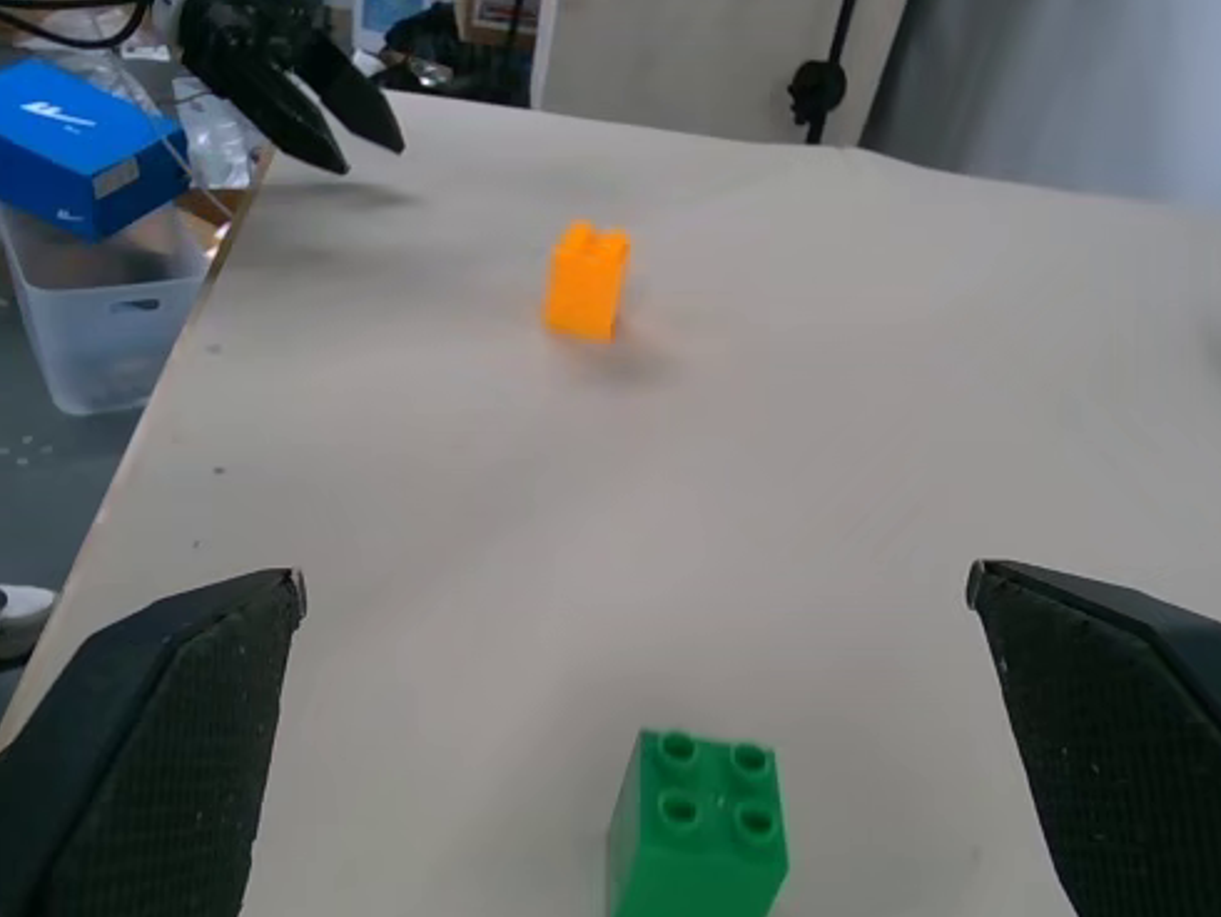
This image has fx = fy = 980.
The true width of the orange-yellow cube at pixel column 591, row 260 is 3.0 cm.
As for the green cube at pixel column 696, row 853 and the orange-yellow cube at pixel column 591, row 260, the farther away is the orange-yellow cube.
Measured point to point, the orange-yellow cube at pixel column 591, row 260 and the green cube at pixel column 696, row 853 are 28.1 cm apart.
